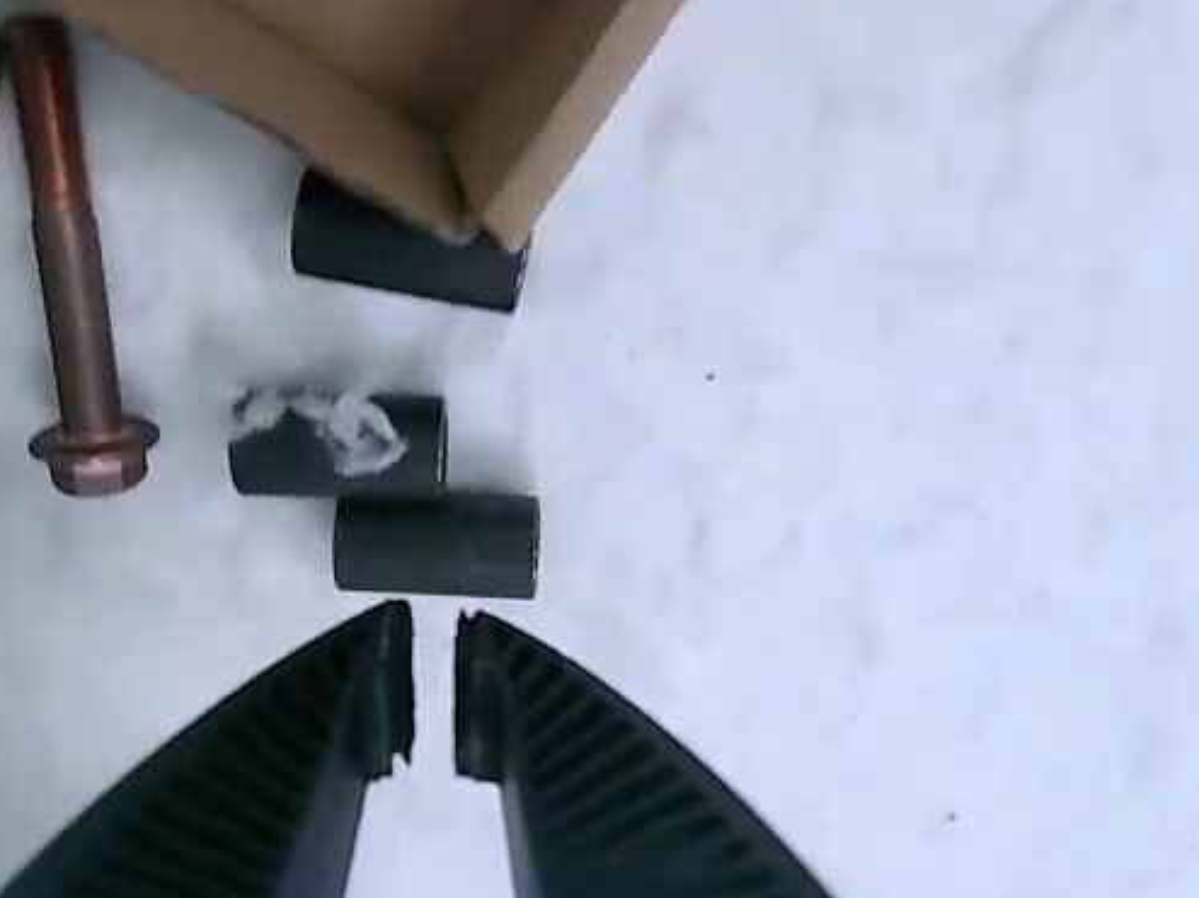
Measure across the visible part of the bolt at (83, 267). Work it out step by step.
Real size ~ 6.7 cm
Edge pixels: (71, 46), (97, 496)
Apparent size = sqrt((97 - 71)**2 + (496 - 46)**2) = 451 px
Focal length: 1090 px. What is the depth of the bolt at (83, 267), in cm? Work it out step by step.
Distance from the camera = focal length * real size / apparent size = 1090 * 6.7 / 451 = 16.2 cm
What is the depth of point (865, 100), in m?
0.16
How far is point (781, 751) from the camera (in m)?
0.21
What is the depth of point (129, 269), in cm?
17.5
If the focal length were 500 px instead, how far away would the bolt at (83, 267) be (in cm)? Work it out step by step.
Distance from the camera = focal length * real size / apparent size = 500 * 6.7 / 451 = 7.4 cm
